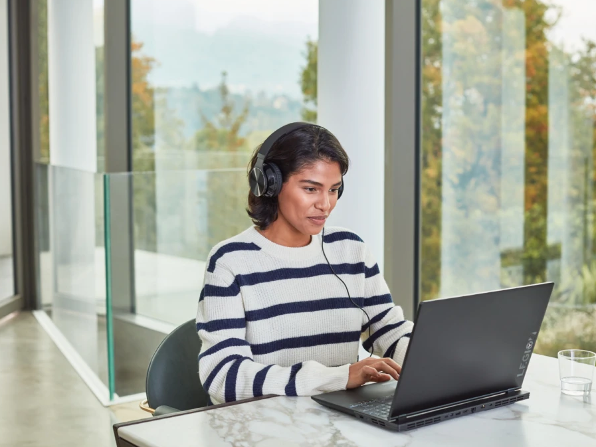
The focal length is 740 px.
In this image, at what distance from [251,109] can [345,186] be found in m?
1.54

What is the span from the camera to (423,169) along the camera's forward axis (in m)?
2.91

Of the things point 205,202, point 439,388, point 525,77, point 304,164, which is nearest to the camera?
point 439,388

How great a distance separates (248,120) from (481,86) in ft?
5.98

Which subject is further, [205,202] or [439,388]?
[205,202]

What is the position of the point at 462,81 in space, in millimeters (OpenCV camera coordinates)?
(623, -537, 2797)

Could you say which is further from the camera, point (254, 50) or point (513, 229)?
point (254, 50)

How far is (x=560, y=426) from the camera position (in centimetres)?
131

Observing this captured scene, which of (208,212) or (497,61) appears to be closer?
(497,61)

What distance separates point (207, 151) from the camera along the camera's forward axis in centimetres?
431

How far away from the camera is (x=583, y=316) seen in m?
2.48

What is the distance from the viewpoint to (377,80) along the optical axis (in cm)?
285

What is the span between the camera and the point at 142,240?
391 cm

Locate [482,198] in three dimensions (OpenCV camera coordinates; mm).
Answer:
(693, -95, 2776)

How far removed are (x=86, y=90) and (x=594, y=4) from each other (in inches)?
129

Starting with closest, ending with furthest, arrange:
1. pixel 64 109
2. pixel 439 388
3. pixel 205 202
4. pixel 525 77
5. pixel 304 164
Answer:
pixel 439 388
pixel 304 164
pixel 525 77
pixel 205 202
pixel 64 109

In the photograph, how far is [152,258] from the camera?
13.0 feet

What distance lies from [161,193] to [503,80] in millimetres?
2008

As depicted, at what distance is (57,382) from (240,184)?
1575 mm

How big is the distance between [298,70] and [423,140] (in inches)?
52.4

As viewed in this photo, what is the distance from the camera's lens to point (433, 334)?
1269 mm

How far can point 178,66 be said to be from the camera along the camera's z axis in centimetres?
441

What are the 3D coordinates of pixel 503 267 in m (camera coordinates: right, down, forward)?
(0.75, 0.16, 2.71)
